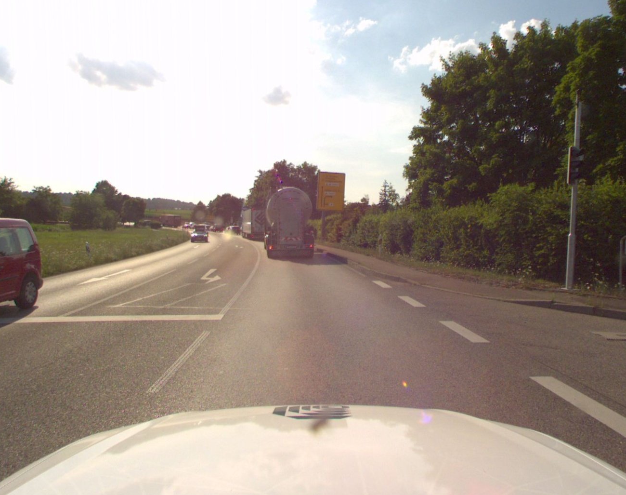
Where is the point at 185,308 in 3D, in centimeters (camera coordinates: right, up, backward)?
(-259, -120, -942)

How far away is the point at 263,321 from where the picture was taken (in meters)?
8.02

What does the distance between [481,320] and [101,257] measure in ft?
63.3

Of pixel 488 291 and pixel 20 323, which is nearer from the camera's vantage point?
pixel 20 323

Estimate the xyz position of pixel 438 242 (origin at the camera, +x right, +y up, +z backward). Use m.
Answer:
(4.68, 0.21, -17.58)

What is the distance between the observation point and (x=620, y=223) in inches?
442

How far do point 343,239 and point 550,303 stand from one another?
2740 centimetres

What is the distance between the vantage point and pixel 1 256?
8.16 m

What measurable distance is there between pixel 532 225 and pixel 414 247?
24.7ft

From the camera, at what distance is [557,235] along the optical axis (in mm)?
12169

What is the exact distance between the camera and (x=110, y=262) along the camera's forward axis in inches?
887

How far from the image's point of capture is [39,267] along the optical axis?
32.0ft

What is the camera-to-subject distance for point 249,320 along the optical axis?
312 inches

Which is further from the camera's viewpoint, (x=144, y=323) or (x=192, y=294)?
(x=192, y=294)

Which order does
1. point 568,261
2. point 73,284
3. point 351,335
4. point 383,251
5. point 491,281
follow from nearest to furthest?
1. point 351,335
2. point 568,261
3. point 491,281
4. point 73,284
5. point 383,251

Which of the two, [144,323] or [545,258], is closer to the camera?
[144,323]

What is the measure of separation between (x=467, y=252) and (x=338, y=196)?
1130 inches

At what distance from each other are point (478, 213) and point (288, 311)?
10313 mm

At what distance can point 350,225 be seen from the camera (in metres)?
35.6

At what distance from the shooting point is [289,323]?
7.82 meters

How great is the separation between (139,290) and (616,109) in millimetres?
16346

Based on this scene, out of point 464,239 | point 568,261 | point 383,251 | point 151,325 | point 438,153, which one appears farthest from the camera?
point 383,251

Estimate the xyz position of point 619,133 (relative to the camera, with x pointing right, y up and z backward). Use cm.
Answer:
(951, 350, -1456)
